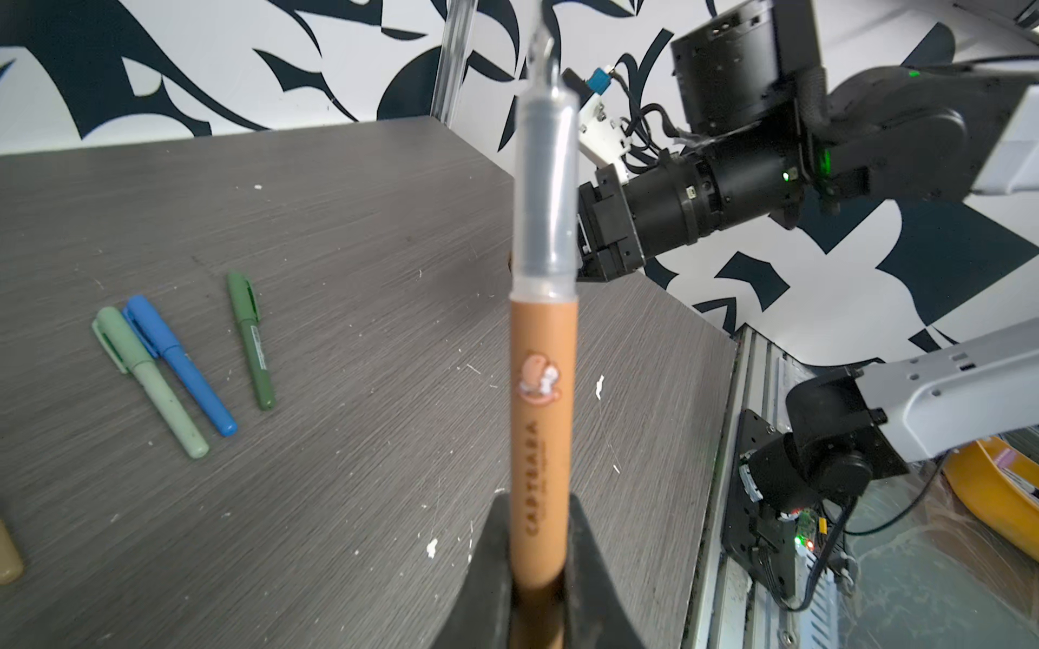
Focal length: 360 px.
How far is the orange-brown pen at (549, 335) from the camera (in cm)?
6.1
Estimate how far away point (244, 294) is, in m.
0.32
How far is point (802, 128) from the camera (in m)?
0.22
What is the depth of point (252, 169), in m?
0.45
